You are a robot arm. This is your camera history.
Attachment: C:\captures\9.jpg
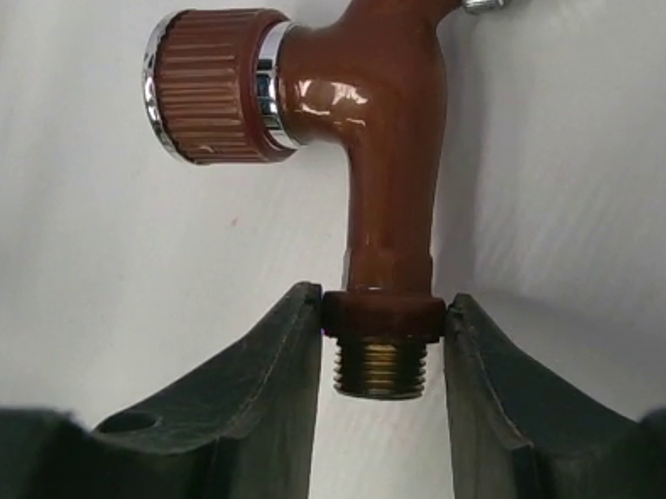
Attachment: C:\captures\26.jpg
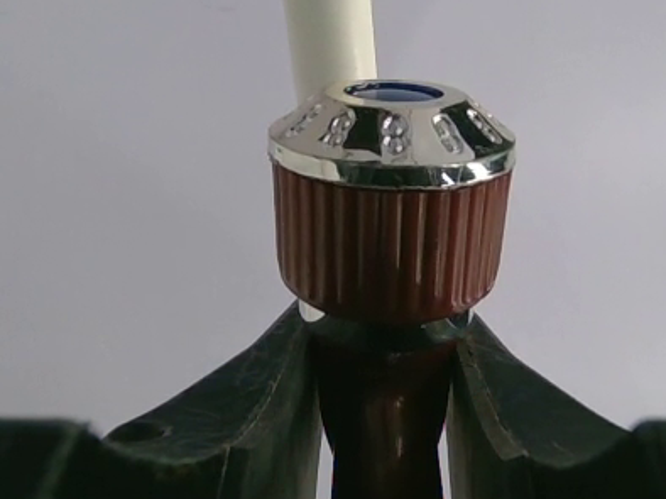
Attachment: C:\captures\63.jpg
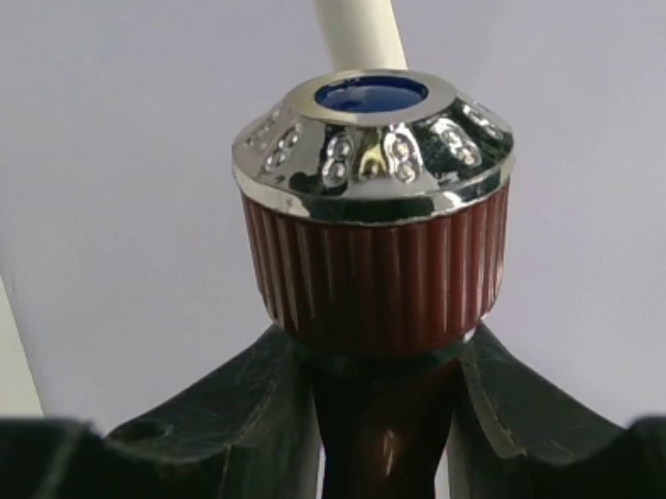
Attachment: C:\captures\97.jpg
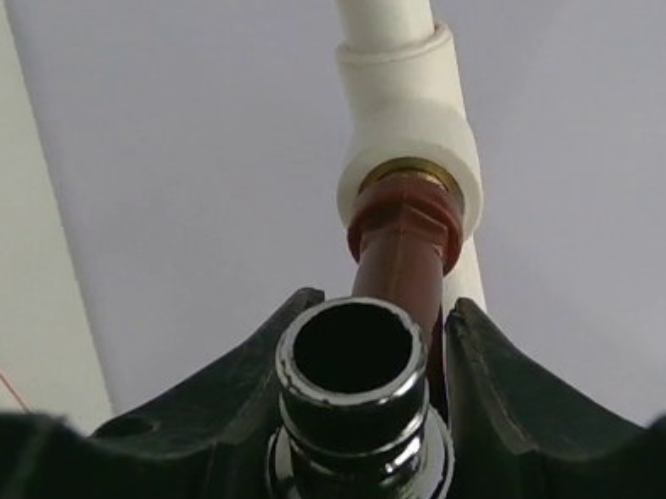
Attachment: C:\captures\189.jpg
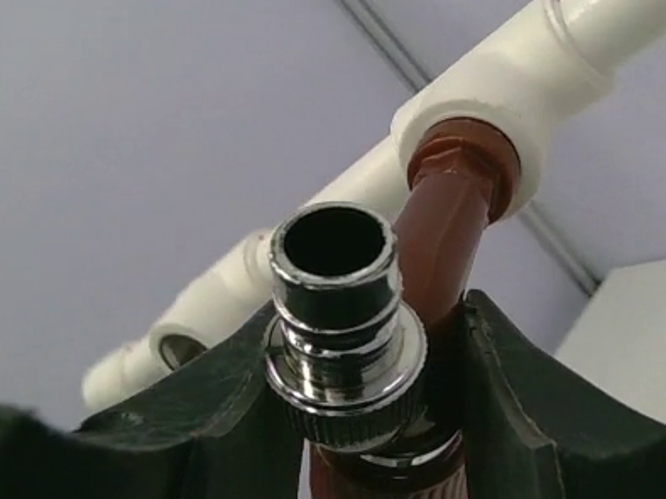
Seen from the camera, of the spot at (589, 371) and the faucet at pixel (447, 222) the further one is the spot at (589, 371).
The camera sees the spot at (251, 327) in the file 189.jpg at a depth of 12cm.
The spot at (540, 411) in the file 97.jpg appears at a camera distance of 8cm.
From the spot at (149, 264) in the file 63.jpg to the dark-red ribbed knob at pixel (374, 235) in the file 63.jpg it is 64cm.
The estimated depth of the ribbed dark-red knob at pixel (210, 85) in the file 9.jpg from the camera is 15cm.
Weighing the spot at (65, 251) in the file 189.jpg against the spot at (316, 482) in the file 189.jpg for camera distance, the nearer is the spot at (316, 482) in the file 189.jpg.
